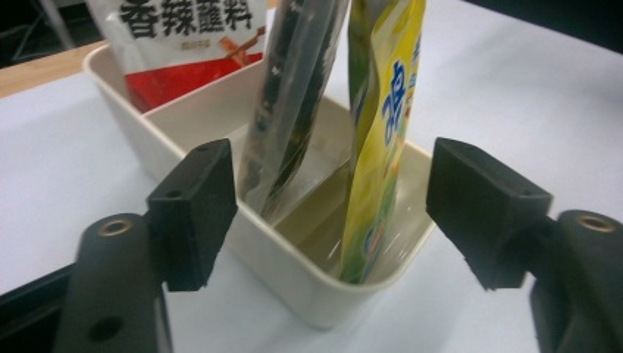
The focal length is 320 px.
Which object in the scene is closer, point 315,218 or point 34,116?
point 315,218

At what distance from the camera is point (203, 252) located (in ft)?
0.263

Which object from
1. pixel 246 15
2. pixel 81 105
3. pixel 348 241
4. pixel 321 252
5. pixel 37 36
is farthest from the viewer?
pixel 37 36

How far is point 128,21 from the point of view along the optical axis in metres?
0.203

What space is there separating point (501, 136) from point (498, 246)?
305 mm

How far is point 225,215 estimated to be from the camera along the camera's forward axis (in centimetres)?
9.9

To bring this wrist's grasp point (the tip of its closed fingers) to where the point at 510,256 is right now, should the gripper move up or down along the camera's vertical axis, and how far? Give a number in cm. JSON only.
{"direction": "down", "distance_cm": 2.4}

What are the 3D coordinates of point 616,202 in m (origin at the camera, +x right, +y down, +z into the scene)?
(0.275, 0.023, 0.286)

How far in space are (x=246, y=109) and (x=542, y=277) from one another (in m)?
0.264

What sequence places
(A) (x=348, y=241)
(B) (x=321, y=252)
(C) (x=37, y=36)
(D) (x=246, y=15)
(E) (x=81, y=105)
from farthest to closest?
(C) (x=37, y=36) > (E) (x=81, y=105) > (D) (x=246, y=15) > (B) (x=321, y=252) > (A) (x=348, y=241)

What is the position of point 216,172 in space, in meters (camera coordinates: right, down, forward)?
(-0.027, -0.001, 0.091)

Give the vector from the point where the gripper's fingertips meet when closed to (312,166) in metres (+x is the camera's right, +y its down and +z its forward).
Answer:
(-0.004, -0.004, 0.171)

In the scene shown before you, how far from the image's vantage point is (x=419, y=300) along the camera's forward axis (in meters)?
0.210

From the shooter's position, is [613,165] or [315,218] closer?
[315,218]

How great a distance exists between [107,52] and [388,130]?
0.200m

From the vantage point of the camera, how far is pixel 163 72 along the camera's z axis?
23.1 cm

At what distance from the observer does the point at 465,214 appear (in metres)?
0.091

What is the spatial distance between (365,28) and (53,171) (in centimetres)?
28.2

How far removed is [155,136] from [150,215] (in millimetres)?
111

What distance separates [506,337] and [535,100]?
0.307m

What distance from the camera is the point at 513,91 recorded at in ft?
1.295

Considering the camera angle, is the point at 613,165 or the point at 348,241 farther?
the point at 613,165

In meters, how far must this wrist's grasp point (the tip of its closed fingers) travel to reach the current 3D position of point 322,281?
0.048

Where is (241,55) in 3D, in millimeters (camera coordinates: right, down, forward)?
(-61, -107, 280)

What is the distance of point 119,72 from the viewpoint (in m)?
0.214

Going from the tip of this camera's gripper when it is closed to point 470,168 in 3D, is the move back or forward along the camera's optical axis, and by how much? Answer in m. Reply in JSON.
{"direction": "back", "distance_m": 0.021}

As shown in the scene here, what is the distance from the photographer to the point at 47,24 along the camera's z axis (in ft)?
4.721
